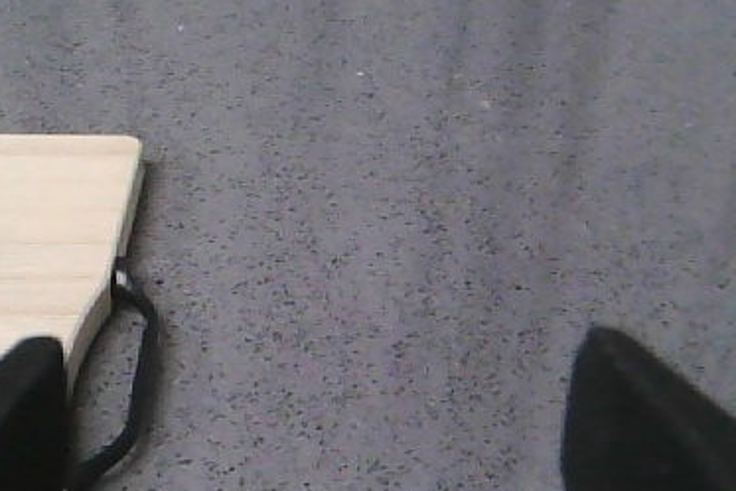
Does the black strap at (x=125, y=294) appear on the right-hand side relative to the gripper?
No
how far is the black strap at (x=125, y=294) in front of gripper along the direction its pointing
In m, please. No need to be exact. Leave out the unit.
0.24
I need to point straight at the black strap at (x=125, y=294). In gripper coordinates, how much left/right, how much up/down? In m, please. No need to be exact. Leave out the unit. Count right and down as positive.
[-0.08, 0.12]
